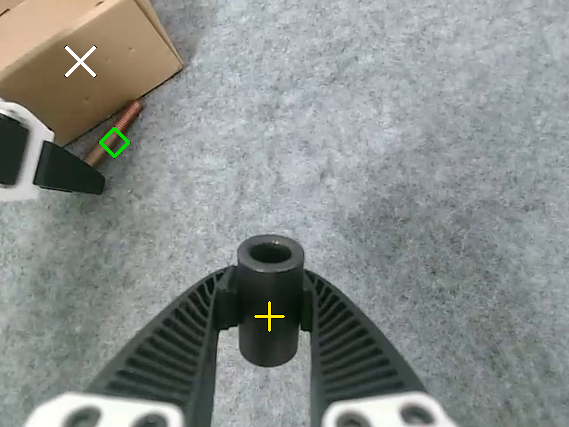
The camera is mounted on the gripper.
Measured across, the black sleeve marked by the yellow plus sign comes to 1 in.
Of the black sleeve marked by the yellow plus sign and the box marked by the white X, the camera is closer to the black sleeve.
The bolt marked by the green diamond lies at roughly 11 in from the camera.
